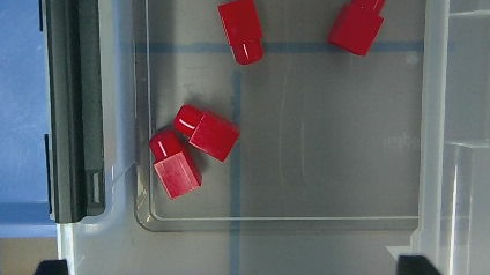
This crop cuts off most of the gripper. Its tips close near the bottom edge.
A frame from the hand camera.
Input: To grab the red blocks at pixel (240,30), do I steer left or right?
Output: Right.
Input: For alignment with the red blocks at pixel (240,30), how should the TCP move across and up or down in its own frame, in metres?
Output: Right by 0.031 metres, then up by 0.062 metres.
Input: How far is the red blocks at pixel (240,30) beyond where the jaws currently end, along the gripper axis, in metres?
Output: 0.316 metres.
